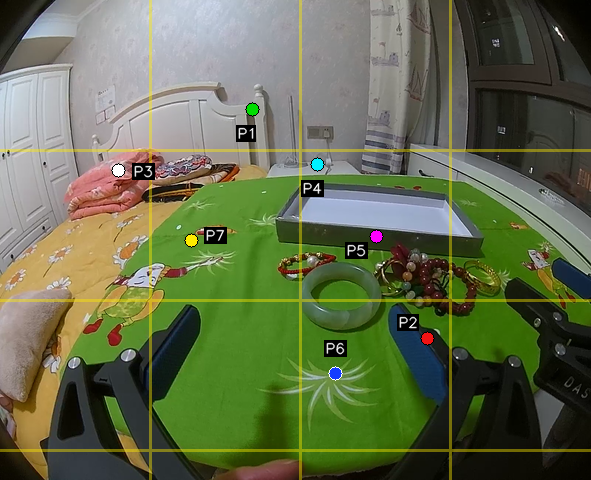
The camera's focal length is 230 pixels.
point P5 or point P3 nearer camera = point P5
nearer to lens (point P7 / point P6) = point P6
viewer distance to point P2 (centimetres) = 7.4
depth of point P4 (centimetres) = 138.9
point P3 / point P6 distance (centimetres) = 145.7
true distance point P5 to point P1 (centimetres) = 136.6
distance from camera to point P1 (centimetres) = 127.3
